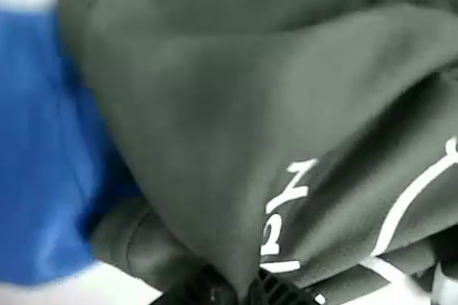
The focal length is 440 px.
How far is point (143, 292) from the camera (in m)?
0.190
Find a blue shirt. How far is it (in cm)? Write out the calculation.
Location: (8, 144)
Opposite edges: (43, 12), (43, 283)
Size in the image = 283 - 12 = 271 px
Physical size ~ 8.1 cm
Distance from the camera = focal length * physical size / size in the image = 440 * 8.1 / 271 = 13.2 cm
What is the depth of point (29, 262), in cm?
13.8
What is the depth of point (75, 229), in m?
0.140
